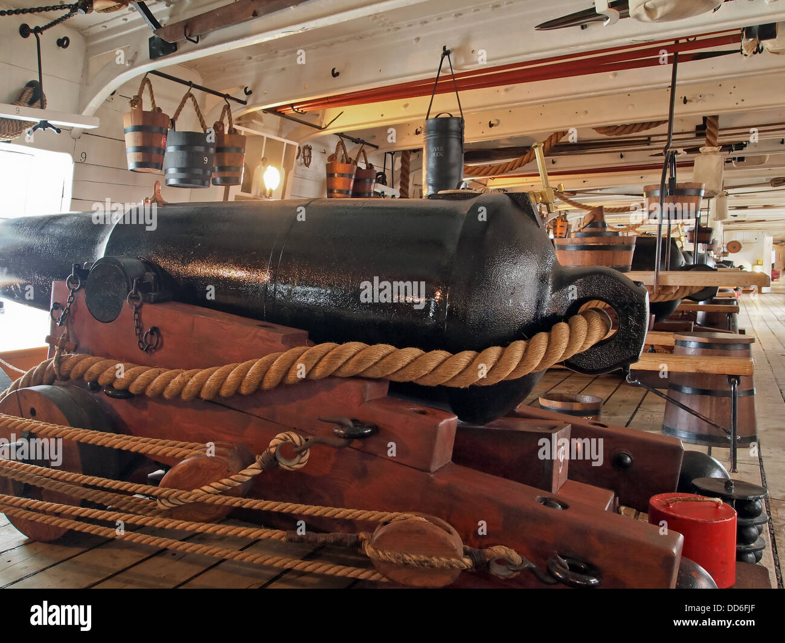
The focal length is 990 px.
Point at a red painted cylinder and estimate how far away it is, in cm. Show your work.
Pixel: (700, 531)
Edge pixels: (664, 493), (735, 582)
Size in pixels = sqrt((735 - 664)^2 + (582 - 493)^2) = 114 px
Physical size ≈ 31.6 cm
Distance = focal length * physical size / size in pixels = 990 * 31.6 / 114 = 274.4 cm
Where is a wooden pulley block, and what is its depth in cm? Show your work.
Pixel: (418, 544)
Edge pixels: (371, 541), (461, 556)
Size in pixels = sqrt((461 - 371)^2 + (556 - 541)^2) = 91 px
Physical size ≈ 23.8 cm
Distance = focal length * physical size / size in pixels = 990 * 23.8 / 91 = 258.9 cm
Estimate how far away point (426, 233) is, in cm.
282.3
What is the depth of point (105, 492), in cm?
284.8
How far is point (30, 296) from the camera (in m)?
3.36
